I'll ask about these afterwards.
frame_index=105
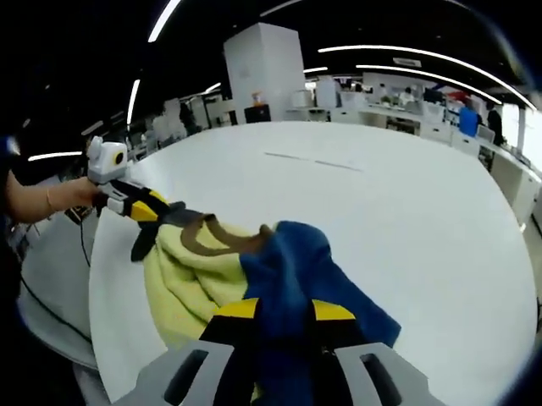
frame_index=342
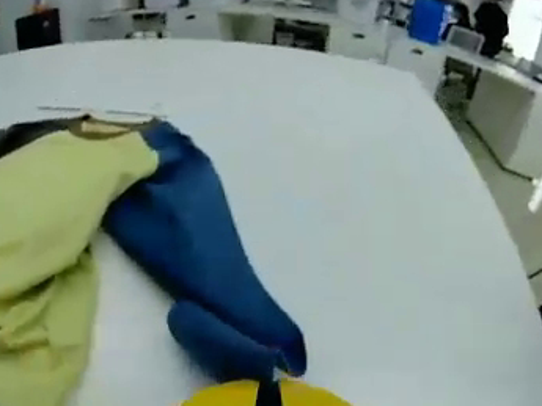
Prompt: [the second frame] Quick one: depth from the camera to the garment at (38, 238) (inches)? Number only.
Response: 9.0

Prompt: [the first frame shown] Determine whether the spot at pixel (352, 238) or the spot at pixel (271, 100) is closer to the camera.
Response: spot at pixel (352, 238)

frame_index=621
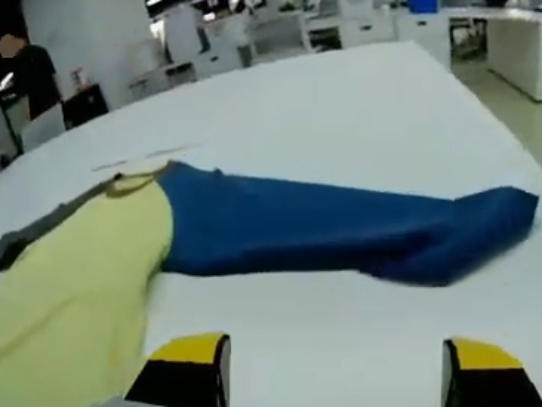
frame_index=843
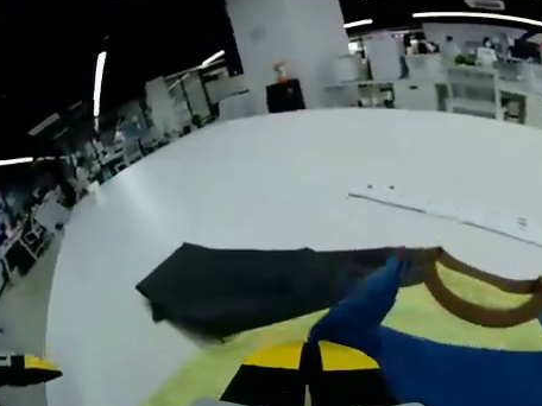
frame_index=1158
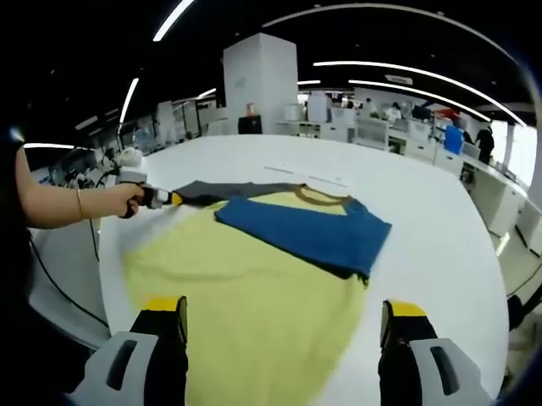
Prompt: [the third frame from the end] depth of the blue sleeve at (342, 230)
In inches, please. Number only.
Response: 8.9

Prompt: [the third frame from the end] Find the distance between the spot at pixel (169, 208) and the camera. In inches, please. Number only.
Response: 12.9

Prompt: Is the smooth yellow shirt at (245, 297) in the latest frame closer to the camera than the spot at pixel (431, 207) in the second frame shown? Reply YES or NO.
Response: YES.

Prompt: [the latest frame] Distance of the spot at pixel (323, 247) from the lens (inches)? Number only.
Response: 9.8

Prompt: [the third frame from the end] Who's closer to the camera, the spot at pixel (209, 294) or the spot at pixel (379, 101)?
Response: spot at pixel (209, 294)

